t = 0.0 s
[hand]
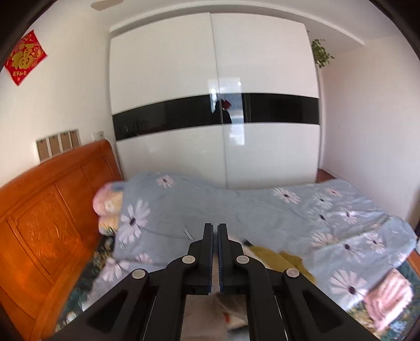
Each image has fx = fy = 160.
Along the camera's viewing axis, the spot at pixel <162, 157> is 1.45 m out.
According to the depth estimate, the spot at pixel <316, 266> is 0.54 m from the camera.
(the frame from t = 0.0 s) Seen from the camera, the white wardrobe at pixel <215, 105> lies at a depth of 1.28 m.
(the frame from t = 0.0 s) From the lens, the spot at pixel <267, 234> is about 0.83 m away.
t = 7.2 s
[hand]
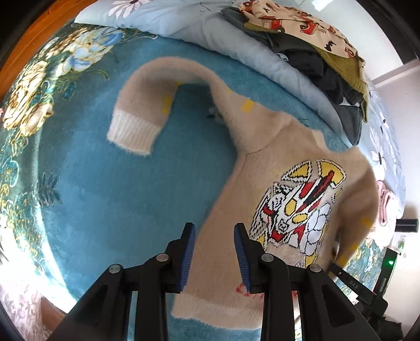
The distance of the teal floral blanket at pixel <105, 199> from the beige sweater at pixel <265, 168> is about 0.25 m.
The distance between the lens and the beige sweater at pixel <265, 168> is 0.24 m.
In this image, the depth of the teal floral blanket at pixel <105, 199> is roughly 0.21 m.
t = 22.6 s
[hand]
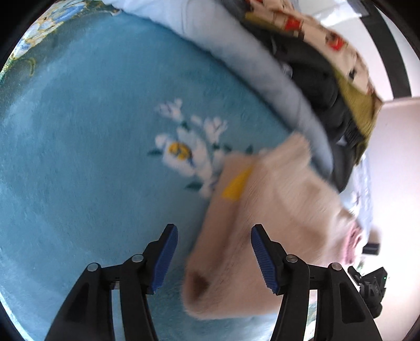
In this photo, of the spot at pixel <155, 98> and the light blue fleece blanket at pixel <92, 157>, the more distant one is the spot at pixel <155, 98>.
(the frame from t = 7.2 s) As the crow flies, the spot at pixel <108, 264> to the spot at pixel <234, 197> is 0.23 m.
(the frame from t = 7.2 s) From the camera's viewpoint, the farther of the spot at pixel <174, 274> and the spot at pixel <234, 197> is the spot at pixel <234, 197>.
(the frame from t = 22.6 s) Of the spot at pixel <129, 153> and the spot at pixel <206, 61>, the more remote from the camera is the spot at pixel <206, 61>.
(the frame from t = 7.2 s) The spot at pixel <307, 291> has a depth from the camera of 0.05 m.
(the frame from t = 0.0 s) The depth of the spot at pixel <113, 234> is 0.86 m.
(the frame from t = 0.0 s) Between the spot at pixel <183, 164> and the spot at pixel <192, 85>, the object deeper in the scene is the spot at pixel <183, 164>.
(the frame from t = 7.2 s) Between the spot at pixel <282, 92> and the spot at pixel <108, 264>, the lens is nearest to the spot at pixel <108, 264>.
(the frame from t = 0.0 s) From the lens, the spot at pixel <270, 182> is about 1.59 m away.
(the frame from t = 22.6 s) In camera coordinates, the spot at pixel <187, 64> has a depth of 0.17 m.
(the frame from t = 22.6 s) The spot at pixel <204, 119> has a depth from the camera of 0.17 m.
